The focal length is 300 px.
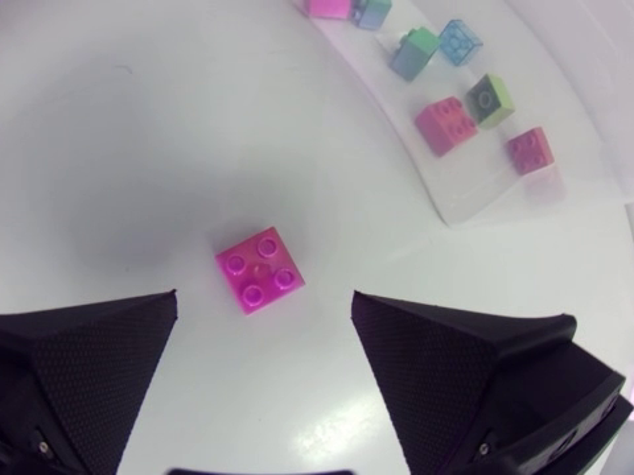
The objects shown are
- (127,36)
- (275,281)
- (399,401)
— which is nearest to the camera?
(399,401)

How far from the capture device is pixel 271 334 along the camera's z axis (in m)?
0.149

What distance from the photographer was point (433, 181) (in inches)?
7.38

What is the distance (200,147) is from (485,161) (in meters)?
0.205

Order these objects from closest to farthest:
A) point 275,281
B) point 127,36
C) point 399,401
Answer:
point 399,401 < point 275,281 < point 127,36

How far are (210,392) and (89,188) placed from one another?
13.6cm

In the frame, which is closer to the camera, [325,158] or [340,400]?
[340,400]

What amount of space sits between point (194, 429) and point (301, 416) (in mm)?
59

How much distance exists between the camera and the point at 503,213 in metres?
0.202

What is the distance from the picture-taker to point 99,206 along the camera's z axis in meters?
0.137

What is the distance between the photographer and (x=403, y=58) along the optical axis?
18.3 centimetres

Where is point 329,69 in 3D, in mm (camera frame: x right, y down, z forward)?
(12, -116, 186)

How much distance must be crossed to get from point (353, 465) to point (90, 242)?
0.205 meters

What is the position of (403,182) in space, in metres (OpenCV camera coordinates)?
(0.055, -0.034, 0.182)

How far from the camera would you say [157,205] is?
145mm

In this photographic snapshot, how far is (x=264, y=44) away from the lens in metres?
0.179

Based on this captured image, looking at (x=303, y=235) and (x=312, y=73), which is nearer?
(x=303, y=235)

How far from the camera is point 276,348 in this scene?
0.487 ft

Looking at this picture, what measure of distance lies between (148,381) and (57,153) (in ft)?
0.525

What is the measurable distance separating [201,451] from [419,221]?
7.39 inches

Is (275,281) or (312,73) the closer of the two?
(275,281)

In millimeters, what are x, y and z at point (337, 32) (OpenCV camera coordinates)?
(22, -158, 195)

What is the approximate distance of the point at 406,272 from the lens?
17.2cm
